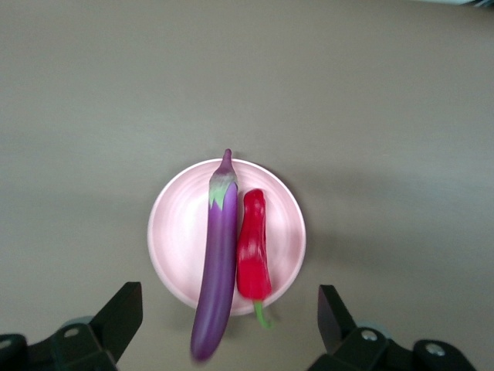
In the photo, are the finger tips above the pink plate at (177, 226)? No.
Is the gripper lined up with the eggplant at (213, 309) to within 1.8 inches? no
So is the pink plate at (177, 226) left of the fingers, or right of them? Left!
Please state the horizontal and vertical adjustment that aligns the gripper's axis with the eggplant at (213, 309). In the gripper's frame, pointing the fingers straight at the eggplant at (213, 309) calls for a shift of 1.2 inches to the left and 3.6 inches down.
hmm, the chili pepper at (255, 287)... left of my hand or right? The answer is right.
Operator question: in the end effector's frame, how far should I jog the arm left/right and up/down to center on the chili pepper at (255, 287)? It's 0.7 inches to the right and 2.8 inches down in the gripper's frame.
